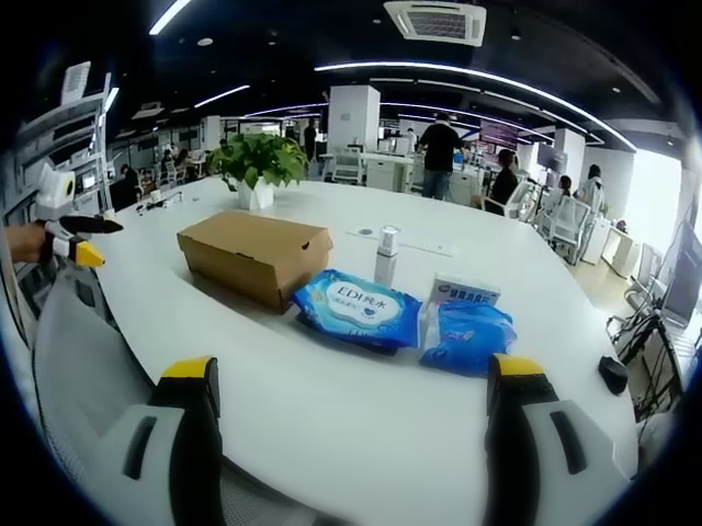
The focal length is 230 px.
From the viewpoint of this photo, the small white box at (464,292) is 0.34 meters away.
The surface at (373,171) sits 3.13 meters from the camera.
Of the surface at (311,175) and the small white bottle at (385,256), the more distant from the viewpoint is the surface at (311,175).
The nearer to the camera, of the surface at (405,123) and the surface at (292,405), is the surface at (292,405).
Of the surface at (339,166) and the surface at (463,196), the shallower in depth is the surface at (463,196).
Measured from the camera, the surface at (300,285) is 0.37 meters away.
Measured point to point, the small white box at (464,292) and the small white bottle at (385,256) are 0.14 meters apart.
